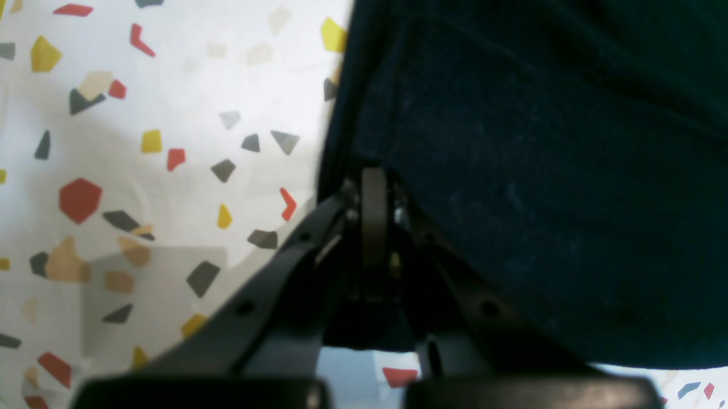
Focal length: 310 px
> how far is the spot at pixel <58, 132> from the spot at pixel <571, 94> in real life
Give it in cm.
21 centimetres.
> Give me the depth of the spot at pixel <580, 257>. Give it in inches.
6 inches.
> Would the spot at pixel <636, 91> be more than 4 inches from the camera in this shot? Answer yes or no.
Yes.
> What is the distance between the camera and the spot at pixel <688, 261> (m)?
0.15 metres.
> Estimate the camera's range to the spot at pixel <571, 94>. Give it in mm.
145 millimetres.
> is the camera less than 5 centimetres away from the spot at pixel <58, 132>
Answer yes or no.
No.
